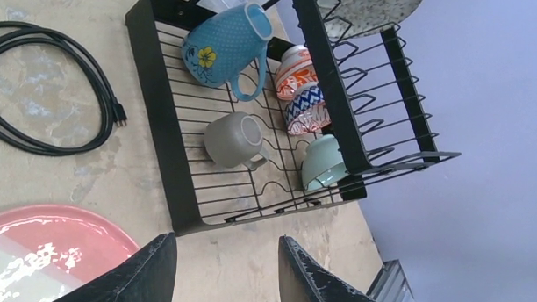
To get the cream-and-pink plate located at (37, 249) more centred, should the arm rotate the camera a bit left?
yes

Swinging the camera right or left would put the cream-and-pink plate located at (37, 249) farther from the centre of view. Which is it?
right

